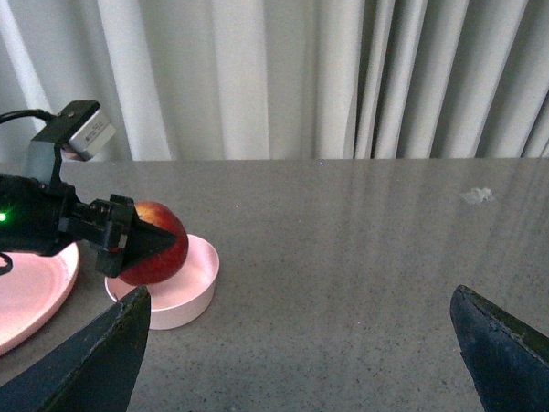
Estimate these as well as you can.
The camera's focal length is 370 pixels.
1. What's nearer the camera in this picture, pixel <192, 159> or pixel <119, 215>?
pixel <119, 215>
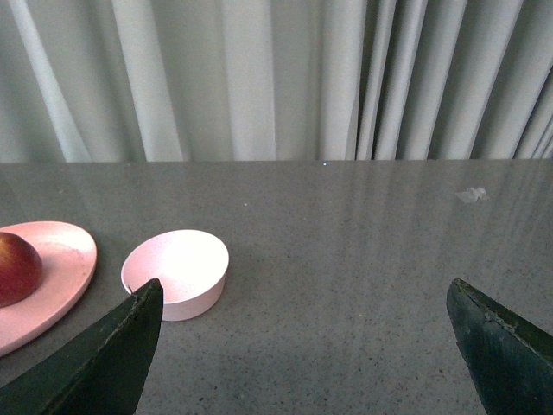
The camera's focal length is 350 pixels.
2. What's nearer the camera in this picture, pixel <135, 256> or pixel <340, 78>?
pixel <135, 256>
